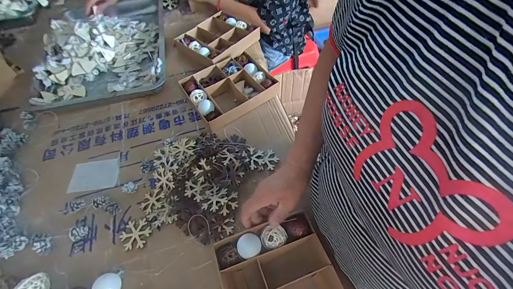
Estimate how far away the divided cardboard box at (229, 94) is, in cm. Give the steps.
Edge pixels: (201, 117), (272, 77)
Real size ≈ 21.2 cm
Apparent size = √((272 − 201)² + (117 − 77)²) = 81 px
Focal length ≈ 240 px
Depth = focal length × real size ÷ apparent size = 240 × 21.2 ÷ 81 = 62.8 cm
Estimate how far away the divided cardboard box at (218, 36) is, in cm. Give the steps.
Edge pixels: (174, 41), (260, 35)
Real size ≈ 26.4 cm
Apparent size = √((260 − 174)² + (41 − 35)²) = 86 px
Depth = focal length × real size ÷ apparent size = 240 × 26.4 ÷ 86 = 73.7 cm
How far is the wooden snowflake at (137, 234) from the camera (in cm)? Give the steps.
Edge pixels: (119, 235), (149, 235)
Real size ≈ 5.6 cm
Apparent size = 149 − 119 = 30 px
Depth = focal length × real size ÷ apparent size = 240 × 5.6 ÷ 30 = 44.8 cm
